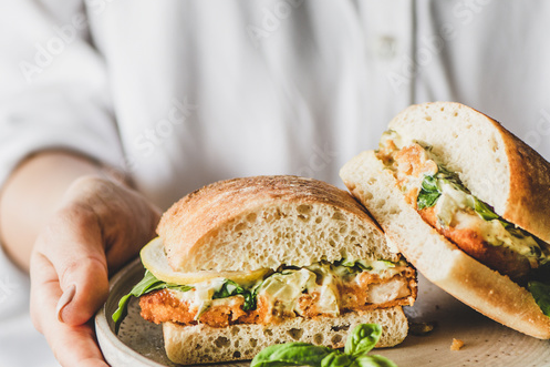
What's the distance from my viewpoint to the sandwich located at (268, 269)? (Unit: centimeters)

about 48.8 cm

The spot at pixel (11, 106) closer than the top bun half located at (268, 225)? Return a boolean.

false

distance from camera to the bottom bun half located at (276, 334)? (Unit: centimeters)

about 47.8 cm

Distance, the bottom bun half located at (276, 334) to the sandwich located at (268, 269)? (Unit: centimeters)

about 3.1 cm

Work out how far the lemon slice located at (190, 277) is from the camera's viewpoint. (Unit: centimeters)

about 46.3 cm

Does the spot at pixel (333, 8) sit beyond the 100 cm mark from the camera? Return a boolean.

false

